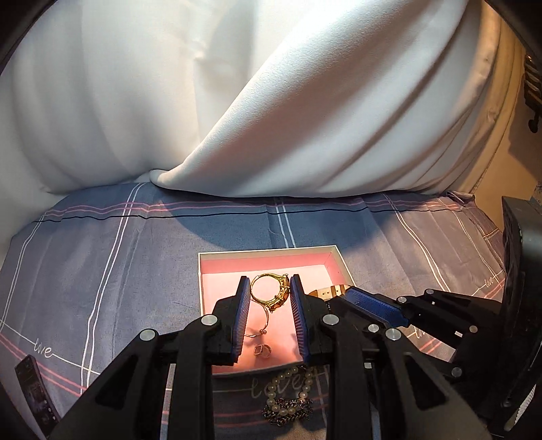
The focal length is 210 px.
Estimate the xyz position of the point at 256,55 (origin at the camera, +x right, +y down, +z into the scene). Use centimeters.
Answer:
(-1.8, -22.4, 20.0)

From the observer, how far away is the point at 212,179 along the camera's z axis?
29.1 centimetres

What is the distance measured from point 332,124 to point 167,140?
0.276 meters

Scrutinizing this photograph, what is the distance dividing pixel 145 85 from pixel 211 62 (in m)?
0.102

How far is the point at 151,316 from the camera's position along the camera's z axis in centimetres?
22.4

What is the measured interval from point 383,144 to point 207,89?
11.58 inches

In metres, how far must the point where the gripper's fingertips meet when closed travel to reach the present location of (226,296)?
0.160

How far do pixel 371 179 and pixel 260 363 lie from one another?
0.339 m

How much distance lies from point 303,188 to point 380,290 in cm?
21.6

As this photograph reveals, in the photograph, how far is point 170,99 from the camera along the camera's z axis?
24.5 centimetres

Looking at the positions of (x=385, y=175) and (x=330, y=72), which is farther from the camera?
(x=385, y=175)

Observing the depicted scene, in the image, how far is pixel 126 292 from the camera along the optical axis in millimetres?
238

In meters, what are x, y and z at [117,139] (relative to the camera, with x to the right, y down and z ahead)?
(-0.263, -0.152, 0.260)

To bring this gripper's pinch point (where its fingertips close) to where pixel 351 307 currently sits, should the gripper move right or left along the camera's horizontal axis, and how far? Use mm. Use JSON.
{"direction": "right", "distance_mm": 56}

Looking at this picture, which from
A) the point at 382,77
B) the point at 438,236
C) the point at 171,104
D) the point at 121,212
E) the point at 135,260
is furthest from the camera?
the point at 438,236

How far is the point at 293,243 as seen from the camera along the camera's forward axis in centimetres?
35.5

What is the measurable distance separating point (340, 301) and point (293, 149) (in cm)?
18.9

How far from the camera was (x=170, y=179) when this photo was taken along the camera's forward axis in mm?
288

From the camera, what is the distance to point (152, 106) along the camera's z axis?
0.237 metres

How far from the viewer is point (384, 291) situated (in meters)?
0.301

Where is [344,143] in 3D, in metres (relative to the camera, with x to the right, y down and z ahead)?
(0.096, -0.111, 0.243)

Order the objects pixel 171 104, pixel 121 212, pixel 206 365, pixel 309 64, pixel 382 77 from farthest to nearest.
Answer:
pixel 121 212 > pixel 171 104 > pixel 382 77 > pixel 309 64 > pixel 206 365

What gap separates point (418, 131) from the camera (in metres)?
0.263

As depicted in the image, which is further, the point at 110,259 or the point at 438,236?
the point at 438,236

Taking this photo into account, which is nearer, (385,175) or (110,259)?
(110,259)

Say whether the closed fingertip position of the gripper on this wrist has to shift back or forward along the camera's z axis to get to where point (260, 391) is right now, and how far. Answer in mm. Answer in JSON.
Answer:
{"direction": "forward", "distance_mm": 52}

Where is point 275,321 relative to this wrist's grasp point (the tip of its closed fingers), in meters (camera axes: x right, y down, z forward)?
(0.006, 0.088, 0.124)
